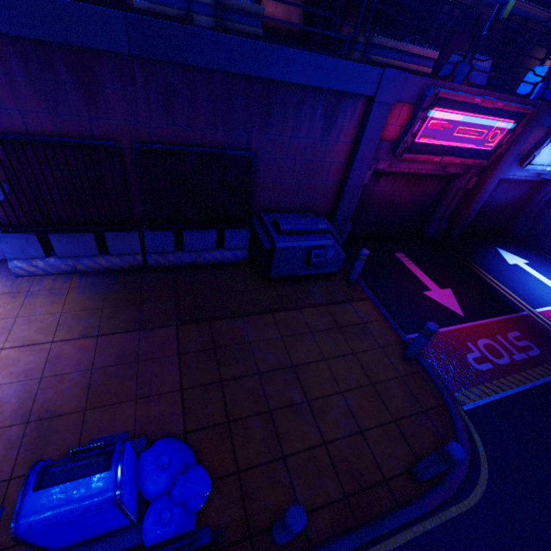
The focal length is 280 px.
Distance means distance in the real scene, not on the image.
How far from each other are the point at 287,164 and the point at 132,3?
811 centimetres

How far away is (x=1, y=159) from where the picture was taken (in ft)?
16.5

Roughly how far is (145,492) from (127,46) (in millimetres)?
6380

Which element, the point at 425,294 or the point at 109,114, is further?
the point at 425,294

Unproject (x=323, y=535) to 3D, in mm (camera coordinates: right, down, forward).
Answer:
(615, 3344, 3549)

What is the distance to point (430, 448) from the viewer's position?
4594 mm

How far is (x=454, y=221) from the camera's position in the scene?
10.2 m

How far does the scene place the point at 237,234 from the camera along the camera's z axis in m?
7.00

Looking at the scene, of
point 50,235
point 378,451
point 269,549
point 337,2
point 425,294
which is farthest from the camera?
point 337,2

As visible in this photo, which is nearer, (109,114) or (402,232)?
(109,114)

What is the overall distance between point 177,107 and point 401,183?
7131 millimetres

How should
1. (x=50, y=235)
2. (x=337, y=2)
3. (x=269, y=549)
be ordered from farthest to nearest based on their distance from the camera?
(x=337, y=2), (x=50, y=235), (x=269, y=549)

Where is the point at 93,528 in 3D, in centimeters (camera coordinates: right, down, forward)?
(-190, 263, 287)

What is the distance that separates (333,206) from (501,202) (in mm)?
8426

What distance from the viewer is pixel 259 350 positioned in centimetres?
549

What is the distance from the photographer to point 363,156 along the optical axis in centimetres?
697

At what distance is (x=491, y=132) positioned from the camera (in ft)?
24.6

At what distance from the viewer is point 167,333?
5.44m

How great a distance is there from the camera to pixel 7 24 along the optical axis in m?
3.86

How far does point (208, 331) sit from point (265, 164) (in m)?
4.08

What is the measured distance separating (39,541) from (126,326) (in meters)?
3.25

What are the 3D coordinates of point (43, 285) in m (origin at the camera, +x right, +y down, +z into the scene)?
(-4.91, 0.21, 5.84)
